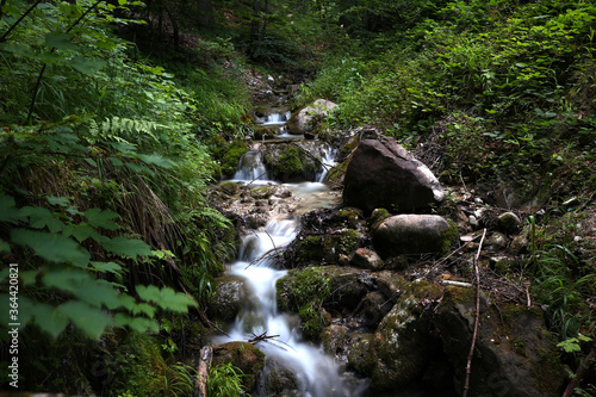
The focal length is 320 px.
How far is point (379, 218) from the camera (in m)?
4.348
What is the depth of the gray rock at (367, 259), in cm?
396.7
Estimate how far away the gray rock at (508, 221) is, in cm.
372.7
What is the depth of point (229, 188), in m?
6.396
